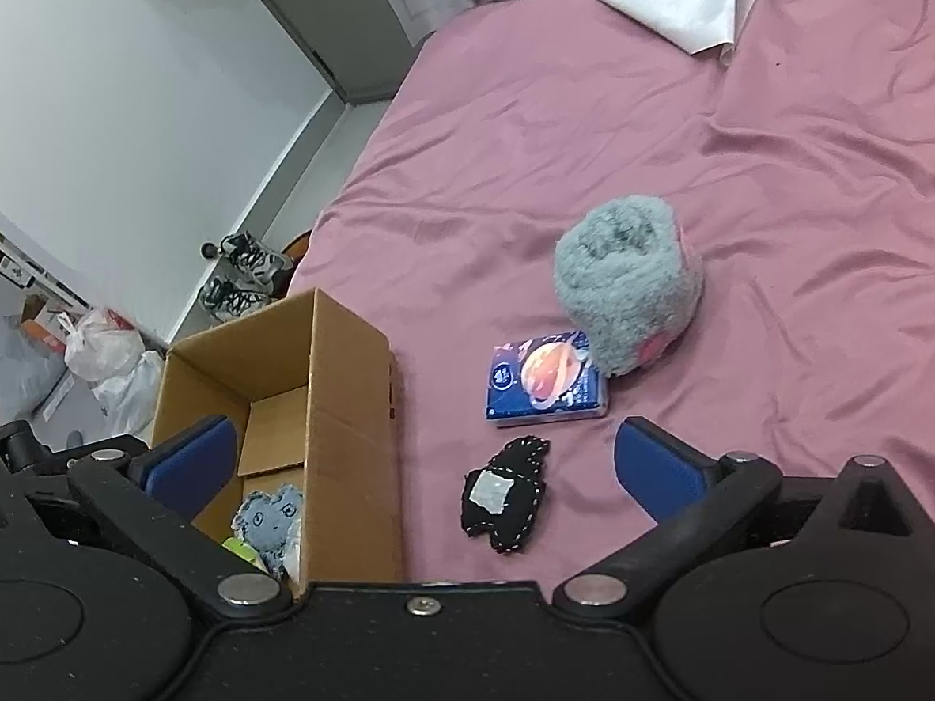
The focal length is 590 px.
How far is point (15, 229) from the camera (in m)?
1.051
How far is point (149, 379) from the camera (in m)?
1.286
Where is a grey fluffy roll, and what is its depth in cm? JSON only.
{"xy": [630, 282], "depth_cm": 27.4}
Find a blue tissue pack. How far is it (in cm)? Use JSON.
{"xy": [546, 381], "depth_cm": 31.6}
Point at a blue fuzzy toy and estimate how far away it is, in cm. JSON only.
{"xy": [270, 520], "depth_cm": 35.5}
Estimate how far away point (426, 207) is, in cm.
47.6
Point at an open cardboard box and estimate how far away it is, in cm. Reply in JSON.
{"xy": [357, 389], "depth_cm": 34.3}
